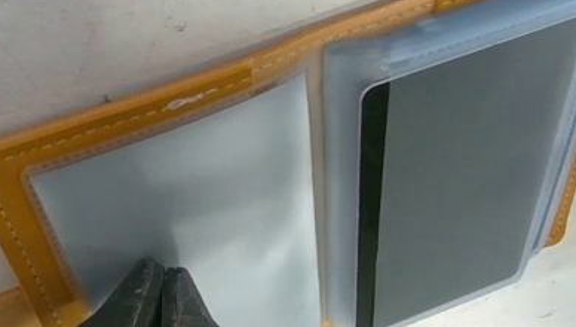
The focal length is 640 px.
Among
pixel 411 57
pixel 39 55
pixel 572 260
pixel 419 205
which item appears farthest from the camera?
pixel 572 260

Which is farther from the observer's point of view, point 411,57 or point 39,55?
point 411,57

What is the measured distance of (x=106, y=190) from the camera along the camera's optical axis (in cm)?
13.1

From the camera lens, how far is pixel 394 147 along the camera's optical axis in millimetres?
149

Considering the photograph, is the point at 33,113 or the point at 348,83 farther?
the point at 348,83

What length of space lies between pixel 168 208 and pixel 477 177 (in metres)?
0.078

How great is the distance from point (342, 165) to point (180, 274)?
0.046m

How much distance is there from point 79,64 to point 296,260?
0.271 feet

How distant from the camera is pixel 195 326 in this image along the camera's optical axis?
0.099m

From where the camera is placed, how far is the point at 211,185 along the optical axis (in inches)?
5.65

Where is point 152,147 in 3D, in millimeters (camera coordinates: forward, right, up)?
(131, -28, 3)

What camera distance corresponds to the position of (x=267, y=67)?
134 mm

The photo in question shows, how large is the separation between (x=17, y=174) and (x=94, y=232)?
2.3cm

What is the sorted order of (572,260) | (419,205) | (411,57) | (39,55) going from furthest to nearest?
(572,260)
(419,205)
(411,57)
(39,55)

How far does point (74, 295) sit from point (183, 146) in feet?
0.146

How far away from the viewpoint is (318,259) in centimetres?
17.7

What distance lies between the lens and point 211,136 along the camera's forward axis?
136mm

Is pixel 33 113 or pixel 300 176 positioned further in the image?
pixel 300 176

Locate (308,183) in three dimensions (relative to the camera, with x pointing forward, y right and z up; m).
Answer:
(0.158, 0.004, -0.005)

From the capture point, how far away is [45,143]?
11.8 cm

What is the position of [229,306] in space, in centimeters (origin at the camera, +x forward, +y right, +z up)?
(17.0, -1.6, -3.8)

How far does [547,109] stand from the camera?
16.7 cm

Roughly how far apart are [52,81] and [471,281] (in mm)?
135
